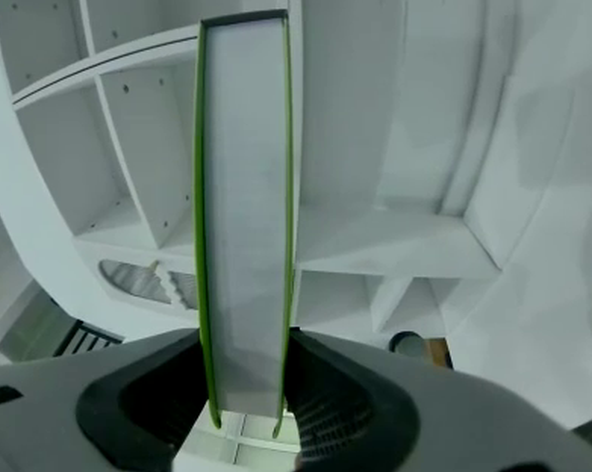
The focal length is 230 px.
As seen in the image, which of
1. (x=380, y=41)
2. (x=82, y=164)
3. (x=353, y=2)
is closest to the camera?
(x=353, y=2)

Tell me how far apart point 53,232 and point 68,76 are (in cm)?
108.3

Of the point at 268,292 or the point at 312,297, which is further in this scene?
the point at 312,297

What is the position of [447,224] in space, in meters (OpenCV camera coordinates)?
(0.404, -0.022, 0.576)

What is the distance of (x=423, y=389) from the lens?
5.7cm

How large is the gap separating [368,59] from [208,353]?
1.821 feet

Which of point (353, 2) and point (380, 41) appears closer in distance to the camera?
point (353, 2)

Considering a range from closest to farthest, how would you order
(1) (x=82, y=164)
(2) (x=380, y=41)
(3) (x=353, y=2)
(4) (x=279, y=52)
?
(4) (x=279, y=52), (3) (x=353, y=2), (2) (x=380, y=41), (1) (x=82, y=164)

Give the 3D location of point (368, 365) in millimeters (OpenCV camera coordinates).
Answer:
(25, 43, 73)

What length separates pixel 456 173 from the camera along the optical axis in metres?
0.54

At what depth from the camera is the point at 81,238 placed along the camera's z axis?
0.45 m

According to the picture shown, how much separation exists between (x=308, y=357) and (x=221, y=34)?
0.13 m

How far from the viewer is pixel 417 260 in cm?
47.6

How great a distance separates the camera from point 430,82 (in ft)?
1.39

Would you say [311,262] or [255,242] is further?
[311,262]

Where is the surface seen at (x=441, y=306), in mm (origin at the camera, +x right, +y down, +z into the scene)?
(451, 222, 669)

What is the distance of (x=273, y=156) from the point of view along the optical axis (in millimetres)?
80

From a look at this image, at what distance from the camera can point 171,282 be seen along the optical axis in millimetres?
512

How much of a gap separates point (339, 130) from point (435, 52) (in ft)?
0.93

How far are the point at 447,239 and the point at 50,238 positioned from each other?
5.632 ft

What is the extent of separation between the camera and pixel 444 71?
1.322ft

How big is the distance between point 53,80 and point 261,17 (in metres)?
0.45

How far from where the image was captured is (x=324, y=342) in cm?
9.5
